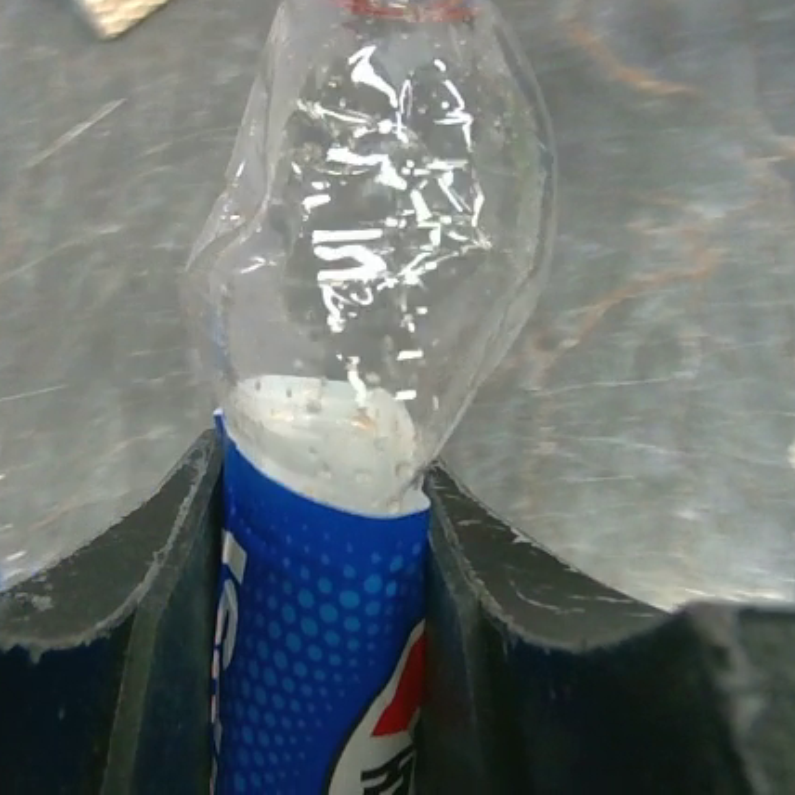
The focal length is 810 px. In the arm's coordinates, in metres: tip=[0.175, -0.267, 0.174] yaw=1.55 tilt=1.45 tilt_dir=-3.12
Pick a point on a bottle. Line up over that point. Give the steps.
Bottle: pixel (370, 247)
Going straight down, the gripper lands at: (464, 639)
Gap right in the image ≈ 0.028 m (measured in the arm's xy plane; from this camera angle, the point appears left of the landing spot)
Gap up in the image ≈ -0.007 m (measured in the arm's xy plane; from this camera angle, the point appears above the landing spot)
Image right, in the arm's axes = (cos(yaw), sin(yaw)) = (cos(1.55), sin(1.55)) = (0.021, 1.000)
Image up, in the arm's axes = (-sin(yaw), cos(yaw)) = (-1.000, 0.021)
Move = gap right × image right + gap up × image up = 0.028 × (0.021, 1.000) + (-0.007) × (-1.000, 0.021) = (0.008, 0.028) m
New position = tip + move = (0.175, -0.267) + (0.008, 0.028) = (0.183, -0.239) m
Length of the move = √(0.008² + 0.028²) = 0.029 m
Already lined up (within 0.02 m)? 0.029 ≥ 0.02, so no
